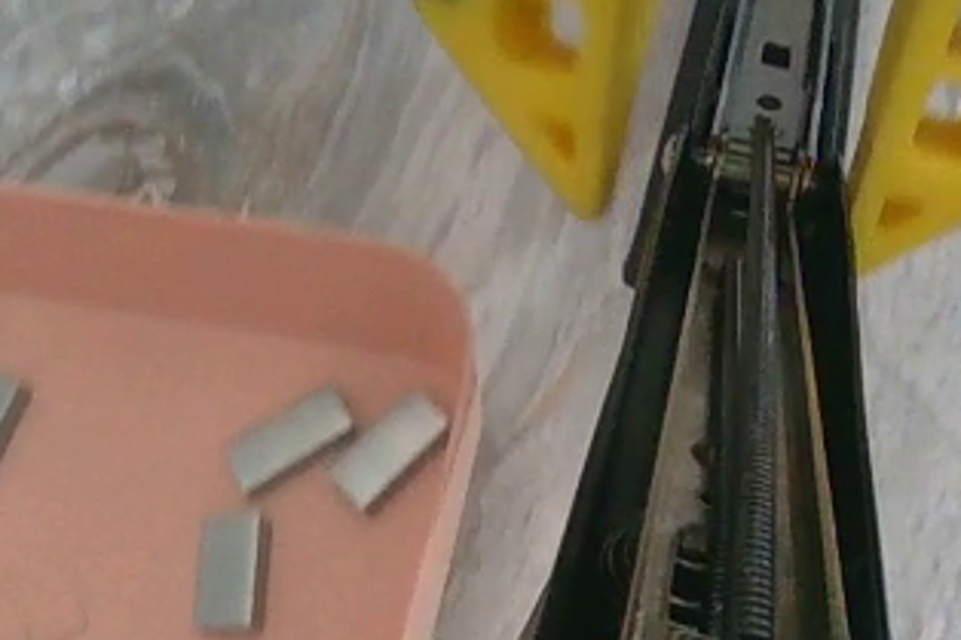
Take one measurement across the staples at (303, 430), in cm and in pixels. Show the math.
Actual size ≈ 2.7 cm
Edge pixels: (233, 473), (345, 405)
Size in the image = √((345 − 233)² + (473 − 405)²) = 131 px
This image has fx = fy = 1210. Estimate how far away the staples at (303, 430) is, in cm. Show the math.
Depth = focal length × actual size / size in the image = 1210 × 2.7 / 131 = 24.9 cm
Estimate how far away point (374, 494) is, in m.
0.249
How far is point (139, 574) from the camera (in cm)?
25.2
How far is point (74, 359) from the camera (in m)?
0.269
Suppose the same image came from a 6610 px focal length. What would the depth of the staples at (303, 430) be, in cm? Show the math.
Depth = focal length × actual size / size in the image = 6610 × 2.7 / 131 = 136.2 cm
